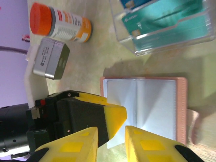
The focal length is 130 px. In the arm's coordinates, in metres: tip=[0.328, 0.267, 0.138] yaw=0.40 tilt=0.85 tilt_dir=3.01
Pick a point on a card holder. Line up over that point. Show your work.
Card holder: at (148, 108)
Spot straight below the gripper: (171, 104)
Gap right in the image ≈ -0.032 m
Gap up in the image ≈ -0.009 m
Image right, in the arm's axes = (cos(yaw), sin(yaw)) = (cos(0.40), sin(0.40)) = (0.921, 0.389)
Image up, in the arm's axes = (-sin(yaw), cos(yaw)) = (-0.389, 0.921)
Move = gap right · image right + gap up · image up = -0.032 · (0.921, 0.389) + (-0.009) · (-0.389, 0.921) = (-0.026, -0.021) m
Target = tip + move = (0.328, 0.267) + (-0.026, -0.021) = (0.302, 0.246) m
Length of the move = √((-0.026)² + (-0.021)²) = 0.033 m
Lined up to begin with (within 0.02 m)? 0.033 ≥ 0.02, so no
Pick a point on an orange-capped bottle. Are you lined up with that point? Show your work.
Orange-capped bottle: at (61, 23)
Spot straight below the gripper: (171, 104)
Gap right in the image ≈ -0.160 m
Gap up in the image ≈ 0.134 m
Image right, in the arm's axes = (cos(yaw), sin(yaw)) = (cos(0.40), sin(0.40)) = (0.921, 0.389)
Image up, in the arm's axes = (-sin(yaw), cos(yaw)) = (-0.389, 0.921)
Move = gap right · image right + gap up · image up = -0.160 · (0.921, 0.389) + 0.134 · (-0.389, 0.921) = (-0.199, 0.061) m
Target = tip + move = (0.328, 0.267) + (-0.199, 0.061) = (0.129, 0.328) m
Length of the move = √((-0.199)² + 0.061²) = 0.208 m
Lined up (within 0.02 m)? 0.208 ≥ 0.02, so no
